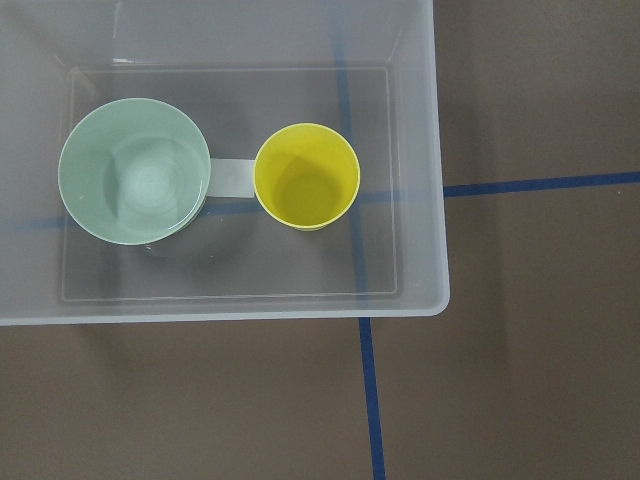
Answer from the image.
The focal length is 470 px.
* **the surface at (115, 300) observed depth:** 16 in
* **real distance the surface at (18, 106) to the surface at (115, 300):** 7 in
* **closest between the surface at (18, 106) and the surface at (542, 211):** the surface at (18, 106)
